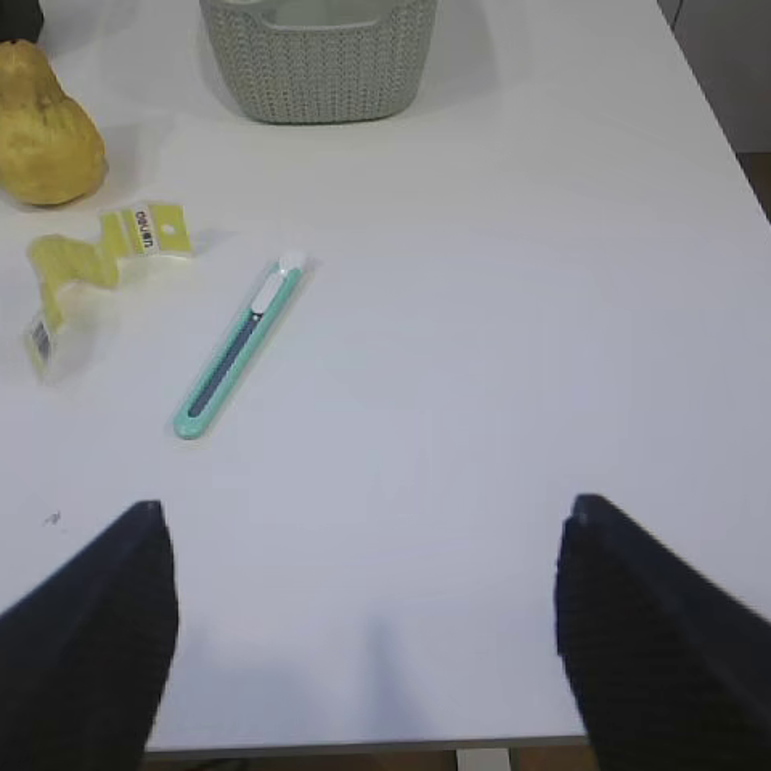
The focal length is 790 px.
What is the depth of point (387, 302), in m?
0.43
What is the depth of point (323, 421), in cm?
38.6
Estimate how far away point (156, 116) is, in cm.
53.4
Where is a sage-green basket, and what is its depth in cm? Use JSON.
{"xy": [299, 60], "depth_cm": 47.9}
